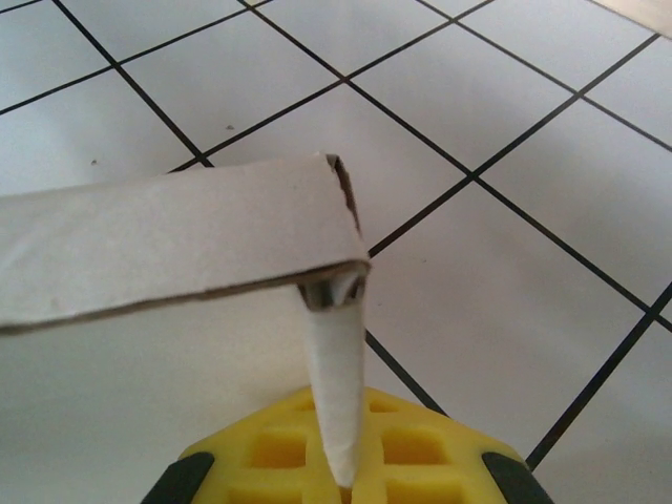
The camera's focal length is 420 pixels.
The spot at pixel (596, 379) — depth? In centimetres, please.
16.1 centimetres
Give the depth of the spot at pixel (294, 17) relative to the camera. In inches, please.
11.1 inches
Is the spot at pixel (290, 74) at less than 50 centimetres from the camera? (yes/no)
yes
